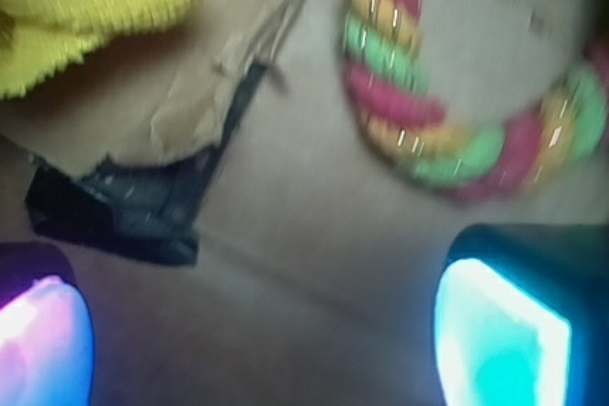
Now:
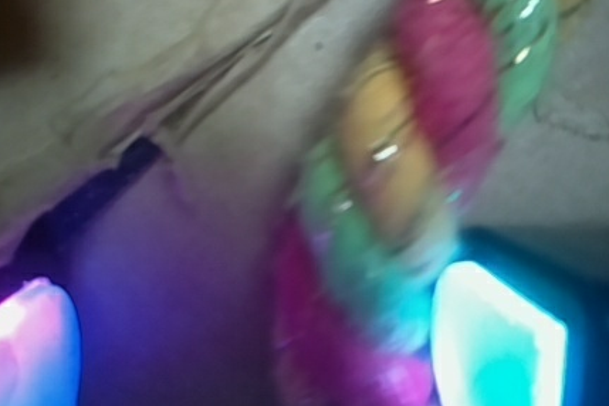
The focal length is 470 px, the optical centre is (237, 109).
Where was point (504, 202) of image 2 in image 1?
[436, 31]
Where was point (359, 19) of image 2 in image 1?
out of view
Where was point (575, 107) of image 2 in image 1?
out of view
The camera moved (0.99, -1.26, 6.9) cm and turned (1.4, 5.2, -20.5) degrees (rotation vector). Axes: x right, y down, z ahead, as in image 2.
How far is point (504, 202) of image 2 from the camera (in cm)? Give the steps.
Match in image 1: (436, 31)
Lens distortion: too large to triangulate
Depth ≈ 6.3 cm
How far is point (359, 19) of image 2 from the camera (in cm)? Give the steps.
Match in image 1: out of view, so can't triangulate
Depth ≈ 6.1 cm
